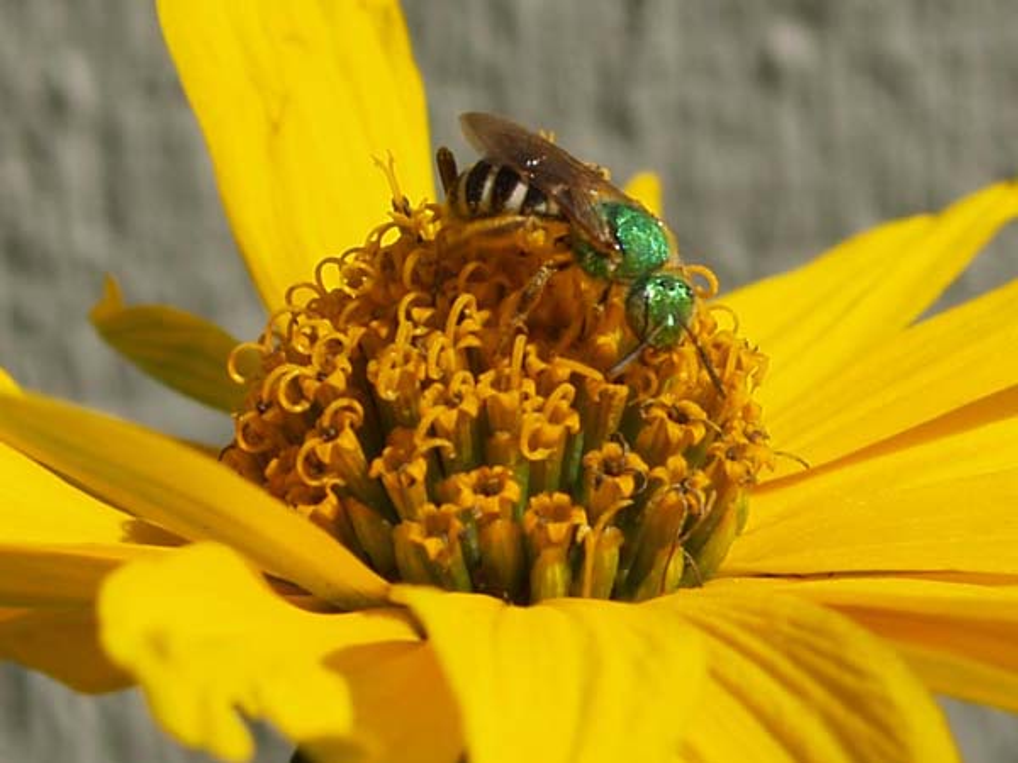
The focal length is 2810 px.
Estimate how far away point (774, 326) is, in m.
0.116
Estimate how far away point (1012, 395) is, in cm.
10.7
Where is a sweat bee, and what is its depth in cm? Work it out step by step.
Location: (589, 221)
Endpoints: (460, 122), (718, 380)
Apparent size = sqrt((718 - 460)^2 + (380 - 122)^2) = 365 px
True size: about 1.3 cm
Depth = focal length * true size / apparent size = 2810 * 1.3 / 365 = 10.0 cm
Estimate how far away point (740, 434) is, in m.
0.104
